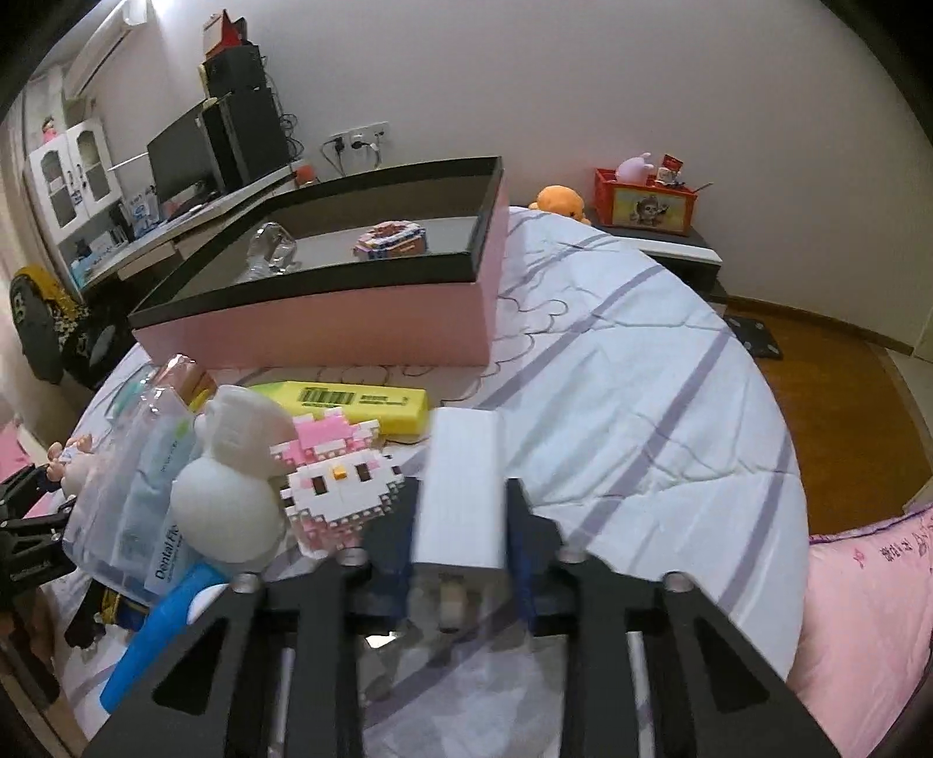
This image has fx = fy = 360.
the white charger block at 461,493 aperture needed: 2.4 centimeters
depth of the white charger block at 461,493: 9.7 centimeters
